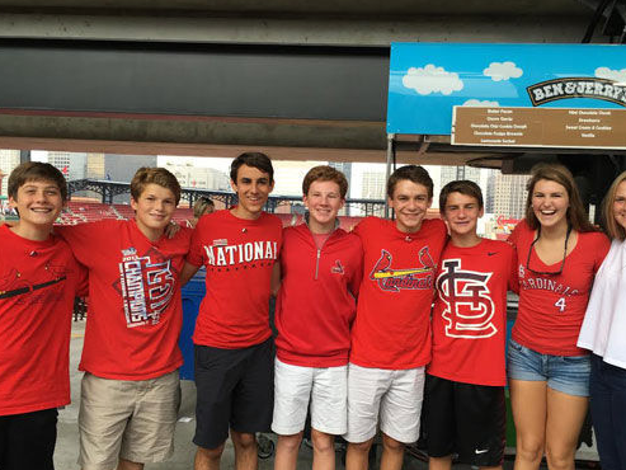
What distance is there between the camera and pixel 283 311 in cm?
245

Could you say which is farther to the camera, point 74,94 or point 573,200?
point 74,94

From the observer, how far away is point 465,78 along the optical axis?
11.0 ft

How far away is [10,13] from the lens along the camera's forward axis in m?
5.65

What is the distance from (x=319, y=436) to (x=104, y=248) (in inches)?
54.0

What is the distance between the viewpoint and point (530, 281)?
2289 millimetres

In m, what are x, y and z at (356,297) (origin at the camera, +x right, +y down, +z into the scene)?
(0.23, 0.33, 2.62)

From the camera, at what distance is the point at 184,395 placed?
15.8 ft

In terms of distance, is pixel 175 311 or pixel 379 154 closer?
pixel 175 311

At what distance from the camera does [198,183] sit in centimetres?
5965

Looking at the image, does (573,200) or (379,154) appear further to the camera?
(379,154)

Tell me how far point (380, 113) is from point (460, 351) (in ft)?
12.0

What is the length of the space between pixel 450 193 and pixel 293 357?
3.65ft

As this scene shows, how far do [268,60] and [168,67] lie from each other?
44.1 inches

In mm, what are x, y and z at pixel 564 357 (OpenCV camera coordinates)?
(1134, 553, 2204)

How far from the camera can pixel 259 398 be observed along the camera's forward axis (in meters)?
2.46

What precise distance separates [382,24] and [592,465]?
4509mm

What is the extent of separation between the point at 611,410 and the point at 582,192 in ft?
11.0

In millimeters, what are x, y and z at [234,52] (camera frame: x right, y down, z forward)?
(-861, -1997, 5546)

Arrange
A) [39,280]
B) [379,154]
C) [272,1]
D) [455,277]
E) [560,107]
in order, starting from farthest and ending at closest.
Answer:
1. [379,154]
2. [272,1]
3. [560,107]
4. [455,277]
5. [39,280]

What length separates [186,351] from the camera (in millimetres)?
4035

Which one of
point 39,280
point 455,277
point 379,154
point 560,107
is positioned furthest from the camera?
point 379,154

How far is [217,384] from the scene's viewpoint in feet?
7.75
